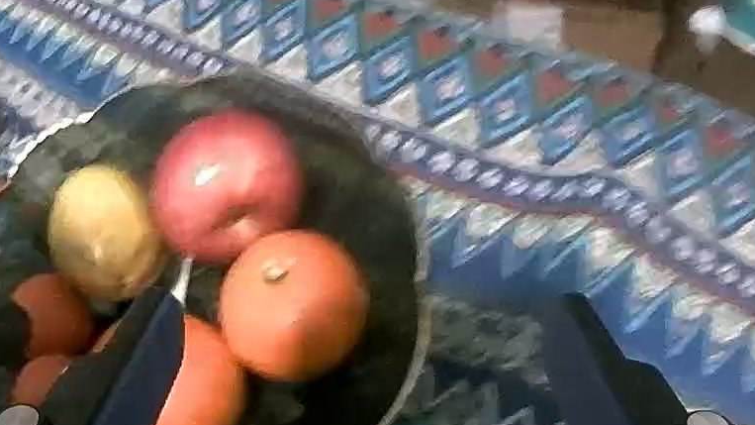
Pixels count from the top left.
Prompt: Looking from the large orange at 295,298 in the image, is the red apple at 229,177 up or down?
a. down
b. up
Response: b

Prompt: Which lateral direction should the red apple be displaced in so that it is horizontally centred in the frame, the camera remaining stationary?
a. right
b. left
Response: a

Prompt: Is the width of the large orange at 295,298 over 8 cm?
a. No
b. Yes
Response: a

